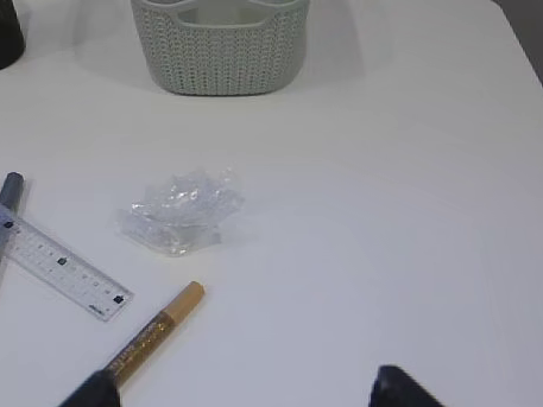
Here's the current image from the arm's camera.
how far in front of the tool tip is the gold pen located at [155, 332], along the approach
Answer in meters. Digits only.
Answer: 0.220
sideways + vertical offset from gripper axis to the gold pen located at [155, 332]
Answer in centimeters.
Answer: 5.2 to the left, 12.0 down
